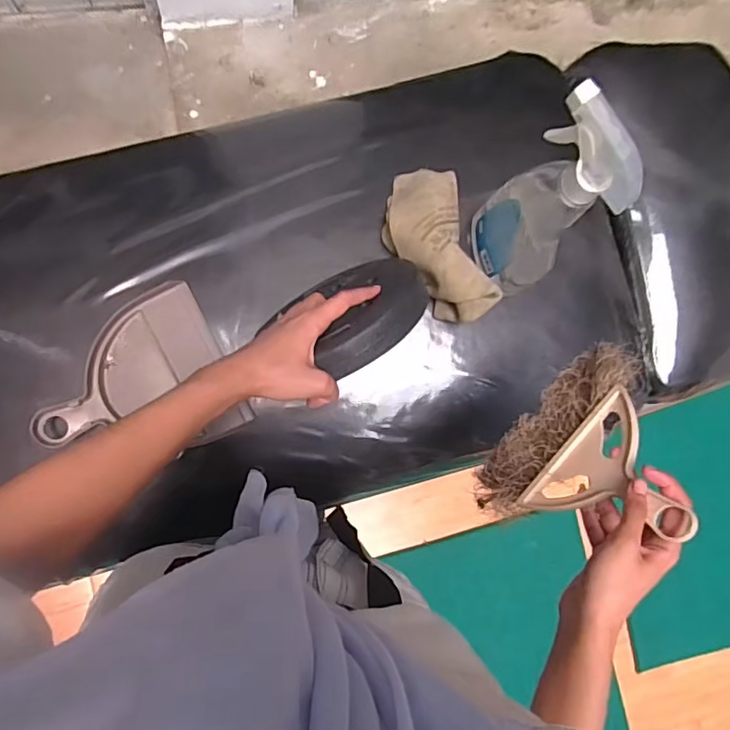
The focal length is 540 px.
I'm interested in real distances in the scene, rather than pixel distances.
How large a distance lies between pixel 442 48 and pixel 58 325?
1.130 meters

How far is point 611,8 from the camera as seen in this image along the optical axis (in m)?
1.437

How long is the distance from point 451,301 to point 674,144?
0.381m

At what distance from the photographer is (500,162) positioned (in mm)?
609

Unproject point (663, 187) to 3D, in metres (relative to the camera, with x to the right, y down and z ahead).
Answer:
(0.371, -0.215, 0.722)

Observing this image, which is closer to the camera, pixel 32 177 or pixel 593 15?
pixel 32 177

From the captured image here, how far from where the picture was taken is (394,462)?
629 millimetres

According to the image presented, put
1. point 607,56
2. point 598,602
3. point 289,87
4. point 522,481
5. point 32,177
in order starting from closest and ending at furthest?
point 598,602 < point 522,481 < point 32,177 < point 607,56 < point 289,87

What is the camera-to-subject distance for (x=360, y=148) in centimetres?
62.1

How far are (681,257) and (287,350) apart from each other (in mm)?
588

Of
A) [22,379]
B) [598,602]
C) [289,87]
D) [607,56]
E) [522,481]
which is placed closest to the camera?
[598,602]

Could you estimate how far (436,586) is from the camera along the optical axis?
1.208 m

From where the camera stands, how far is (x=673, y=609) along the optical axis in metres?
1.712

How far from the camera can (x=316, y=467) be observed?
60.6 centimetres

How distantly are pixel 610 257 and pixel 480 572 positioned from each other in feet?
2.555

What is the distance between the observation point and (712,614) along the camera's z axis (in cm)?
163.8

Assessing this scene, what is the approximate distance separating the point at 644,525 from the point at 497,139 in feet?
1.401

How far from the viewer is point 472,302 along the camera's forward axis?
55.7 centimetres

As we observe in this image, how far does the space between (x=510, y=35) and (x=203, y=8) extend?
0.691 metres

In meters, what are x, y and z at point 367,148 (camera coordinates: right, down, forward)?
(0.001, -0.229, 0.621)

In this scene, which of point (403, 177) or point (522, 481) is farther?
point (403, 177)

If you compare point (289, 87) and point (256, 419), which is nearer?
point (256, 419)

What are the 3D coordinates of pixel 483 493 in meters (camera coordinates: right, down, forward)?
(0.111, 0.123, 0.500)
